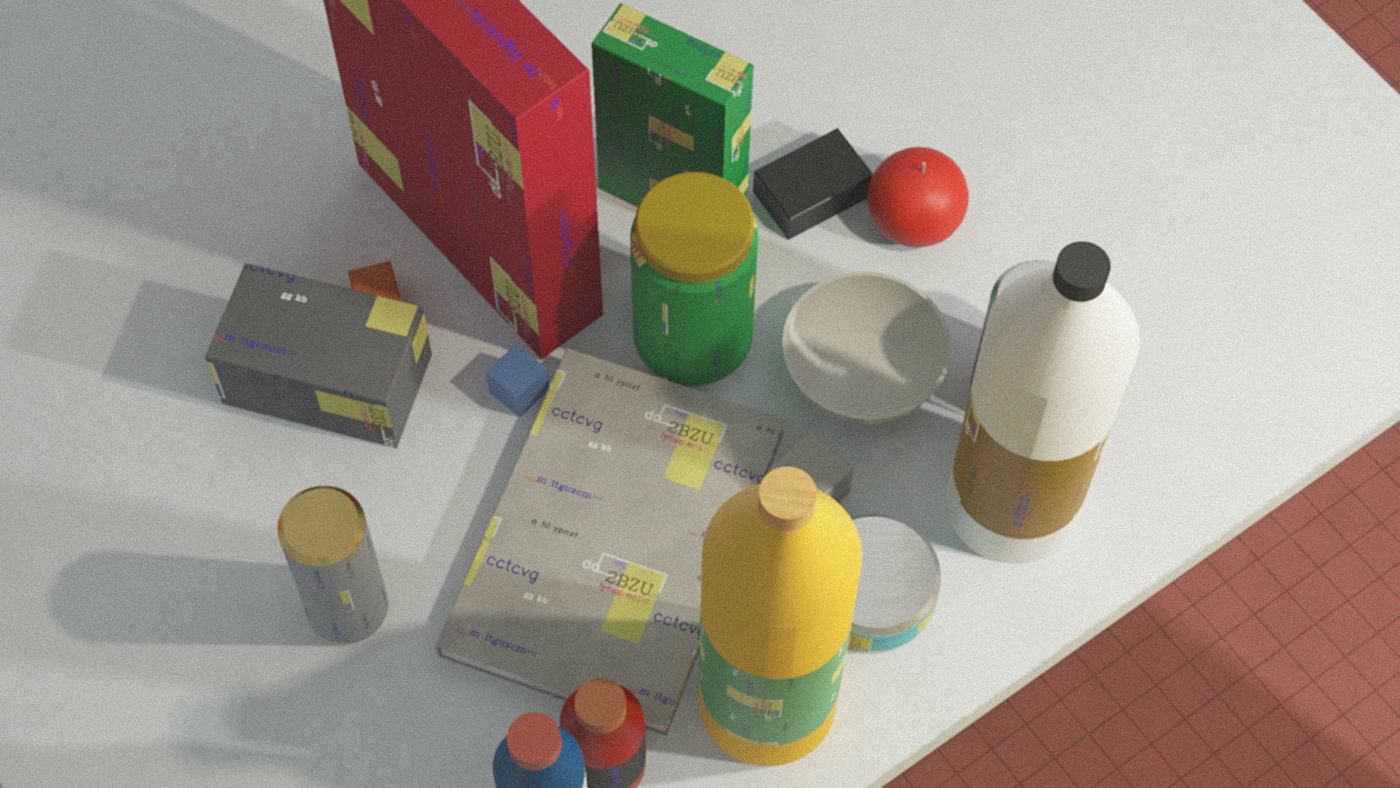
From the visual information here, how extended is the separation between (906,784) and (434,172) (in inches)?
37.89

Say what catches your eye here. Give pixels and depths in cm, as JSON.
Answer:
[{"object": "jar", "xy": [693, 278], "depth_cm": 148.2}, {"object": "can", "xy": [892, 584], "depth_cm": 150.5}]

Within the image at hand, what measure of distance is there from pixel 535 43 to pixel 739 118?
206 mm

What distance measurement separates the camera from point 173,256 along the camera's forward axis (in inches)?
65.08

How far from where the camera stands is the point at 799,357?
159.9 centimetres

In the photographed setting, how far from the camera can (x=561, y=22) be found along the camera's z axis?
5.738ft

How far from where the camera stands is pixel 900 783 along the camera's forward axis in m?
2.271

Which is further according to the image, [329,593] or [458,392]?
[458,392]

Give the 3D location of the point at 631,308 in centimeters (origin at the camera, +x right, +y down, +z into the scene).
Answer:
(-4.7, -5.9, 163.7)

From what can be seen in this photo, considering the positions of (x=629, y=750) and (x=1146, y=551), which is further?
(x=1146, y=551)

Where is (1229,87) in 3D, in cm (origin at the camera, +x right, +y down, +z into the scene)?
(38.7, -22.4, 172.7)

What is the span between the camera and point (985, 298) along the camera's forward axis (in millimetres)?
1643

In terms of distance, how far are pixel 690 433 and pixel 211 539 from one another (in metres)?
0.323

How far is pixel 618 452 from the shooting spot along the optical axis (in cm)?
156.5

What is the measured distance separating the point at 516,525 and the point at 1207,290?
51.0cm

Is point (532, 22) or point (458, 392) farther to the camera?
point (458, 392)

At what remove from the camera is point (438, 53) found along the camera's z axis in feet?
4.586

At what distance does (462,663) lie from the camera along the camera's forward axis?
1514mm
